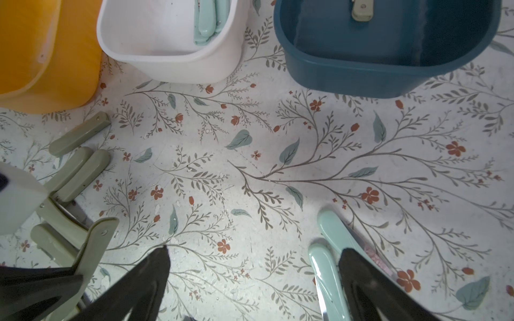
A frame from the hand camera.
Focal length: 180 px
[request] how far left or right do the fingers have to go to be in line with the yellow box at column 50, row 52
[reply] left 24.3 centimetres
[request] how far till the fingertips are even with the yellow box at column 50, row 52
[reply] 17.6 centimetres
